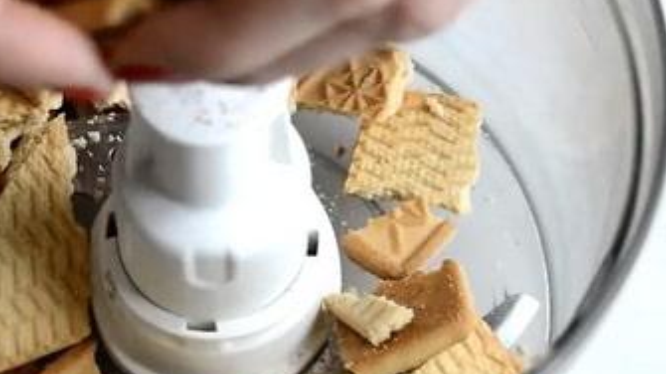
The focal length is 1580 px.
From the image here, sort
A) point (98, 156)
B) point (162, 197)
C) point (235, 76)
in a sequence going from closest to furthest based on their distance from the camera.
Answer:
1. point (235, 76)
2. point (162, 197)
3. point (98, 156)

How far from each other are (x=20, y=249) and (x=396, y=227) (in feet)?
0.42

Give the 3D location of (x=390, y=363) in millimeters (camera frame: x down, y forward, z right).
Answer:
(55, 505, 18)

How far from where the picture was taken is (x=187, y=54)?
0.31 m

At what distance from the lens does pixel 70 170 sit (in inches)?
21.2

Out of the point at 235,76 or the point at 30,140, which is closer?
the point at 235,76

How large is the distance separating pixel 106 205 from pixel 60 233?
2 cm

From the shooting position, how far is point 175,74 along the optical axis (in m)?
0.33

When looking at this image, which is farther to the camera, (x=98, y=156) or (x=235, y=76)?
(x=98, y=156)

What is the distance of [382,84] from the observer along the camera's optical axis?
1.85 ft

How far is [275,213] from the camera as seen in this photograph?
48 cm

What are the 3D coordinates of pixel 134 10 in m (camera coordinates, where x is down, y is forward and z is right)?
(-0.04, 0.32, -0.04)

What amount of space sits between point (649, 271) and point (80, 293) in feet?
0.66

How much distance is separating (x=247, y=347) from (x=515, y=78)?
18 cm

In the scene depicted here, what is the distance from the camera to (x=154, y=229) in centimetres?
47

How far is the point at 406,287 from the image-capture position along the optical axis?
52cm

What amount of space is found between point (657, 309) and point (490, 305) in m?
0.06

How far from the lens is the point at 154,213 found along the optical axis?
0.47 meters

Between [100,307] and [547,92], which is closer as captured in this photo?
[100,307]

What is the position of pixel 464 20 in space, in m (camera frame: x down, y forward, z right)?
(-0.06, 0.62, 0.05)

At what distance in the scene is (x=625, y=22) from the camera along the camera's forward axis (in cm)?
55

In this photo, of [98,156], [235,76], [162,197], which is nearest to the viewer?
[235,76]

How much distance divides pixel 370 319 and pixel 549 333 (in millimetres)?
92
